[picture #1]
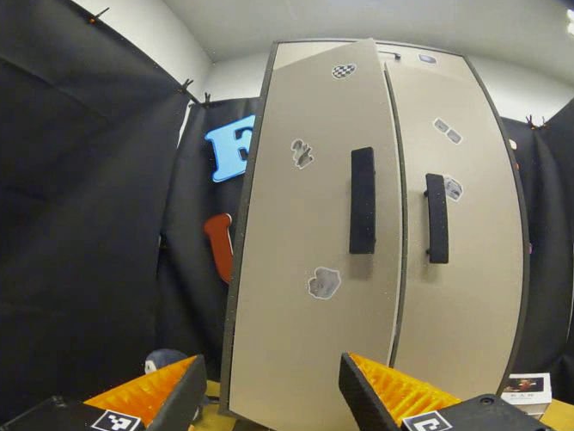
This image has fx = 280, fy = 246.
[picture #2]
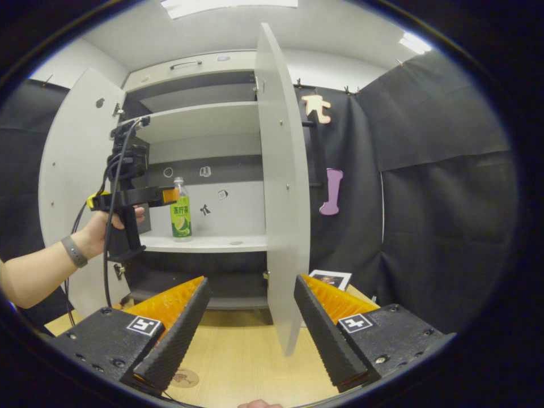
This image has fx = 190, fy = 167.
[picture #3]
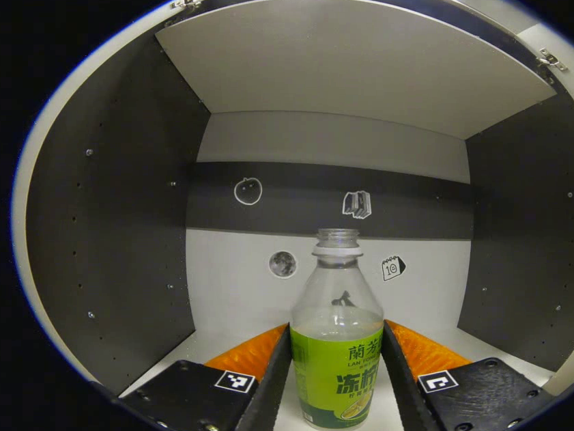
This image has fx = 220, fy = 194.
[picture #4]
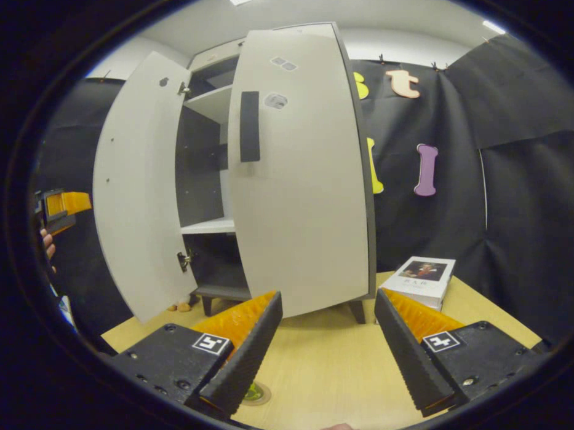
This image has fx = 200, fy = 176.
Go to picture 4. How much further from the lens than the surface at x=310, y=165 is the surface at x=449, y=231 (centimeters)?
38.6
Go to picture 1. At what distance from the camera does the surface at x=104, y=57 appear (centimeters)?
65.5
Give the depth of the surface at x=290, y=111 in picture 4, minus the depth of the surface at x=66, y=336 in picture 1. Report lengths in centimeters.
-21.3
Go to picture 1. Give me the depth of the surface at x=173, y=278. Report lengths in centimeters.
94.8
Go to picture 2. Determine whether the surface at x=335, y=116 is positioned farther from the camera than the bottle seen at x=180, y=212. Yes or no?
yes
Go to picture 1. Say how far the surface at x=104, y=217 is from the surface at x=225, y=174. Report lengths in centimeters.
50.1
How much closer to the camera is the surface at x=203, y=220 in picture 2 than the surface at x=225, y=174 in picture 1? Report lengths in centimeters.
40.7
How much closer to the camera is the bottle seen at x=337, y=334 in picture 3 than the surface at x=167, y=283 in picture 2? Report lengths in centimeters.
41.6
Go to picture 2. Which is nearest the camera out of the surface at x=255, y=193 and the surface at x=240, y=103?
surface at x=240, y=103
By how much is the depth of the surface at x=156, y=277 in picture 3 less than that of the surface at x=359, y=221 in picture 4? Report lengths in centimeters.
13.8
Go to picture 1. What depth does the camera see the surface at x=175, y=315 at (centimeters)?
90.0
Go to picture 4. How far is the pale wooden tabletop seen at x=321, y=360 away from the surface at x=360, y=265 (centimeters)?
26.8
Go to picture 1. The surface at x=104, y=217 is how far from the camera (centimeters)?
74.3
